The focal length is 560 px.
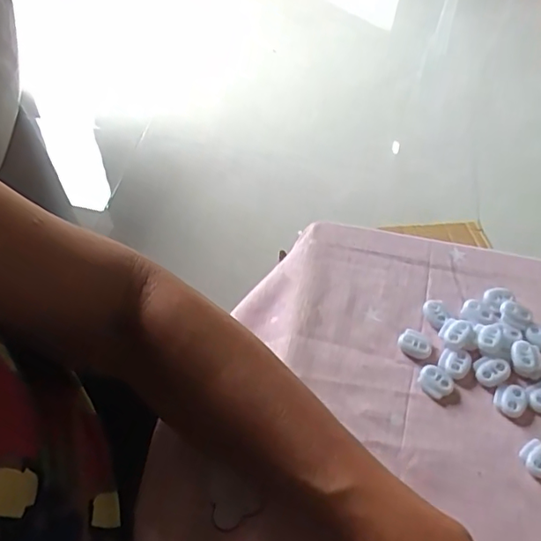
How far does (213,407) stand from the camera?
288mm

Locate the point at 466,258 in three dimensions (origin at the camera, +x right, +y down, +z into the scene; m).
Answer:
(0.151, -0.009, 0.429)

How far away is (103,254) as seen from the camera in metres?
0.296

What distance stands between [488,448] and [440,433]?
2.9cm

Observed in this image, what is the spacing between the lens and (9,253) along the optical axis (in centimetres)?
25.8

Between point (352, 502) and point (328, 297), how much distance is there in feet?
0.558

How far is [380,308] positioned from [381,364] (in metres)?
0.043

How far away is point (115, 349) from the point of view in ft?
0.956

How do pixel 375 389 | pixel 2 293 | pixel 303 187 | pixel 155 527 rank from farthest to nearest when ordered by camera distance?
pixel 303 187
pixel 375 389
pixel 155 527
pixel 2 293

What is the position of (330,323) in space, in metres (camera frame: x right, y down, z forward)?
(0.042, 0.037, 0.384)

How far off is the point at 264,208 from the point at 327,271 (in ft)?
5.306

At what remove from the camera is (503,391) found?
14.07 inches

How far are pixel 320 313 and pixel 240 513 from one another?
0.465ft

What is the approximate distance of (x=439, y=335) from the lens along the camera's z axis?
0.381m

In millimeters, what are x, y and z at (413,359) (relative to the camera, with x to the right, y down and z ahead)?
(95, 60, 371)

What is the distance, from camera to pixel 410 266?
41.8cm

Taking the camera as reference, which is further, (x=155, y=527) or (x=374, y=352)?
(x=374, y=352)

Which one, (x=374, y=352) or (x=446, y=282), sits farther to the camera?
(x=446, y=282)

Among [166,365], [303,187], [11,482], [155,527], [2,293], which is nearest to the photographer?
[11,482]

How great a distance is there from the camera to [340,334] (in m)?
0.381

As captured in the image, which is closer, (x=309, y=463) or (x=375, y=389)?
(x=309, y=463)

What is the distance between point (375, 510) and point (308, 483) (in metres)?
0.032

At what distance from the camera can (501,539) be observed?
0.304 meters
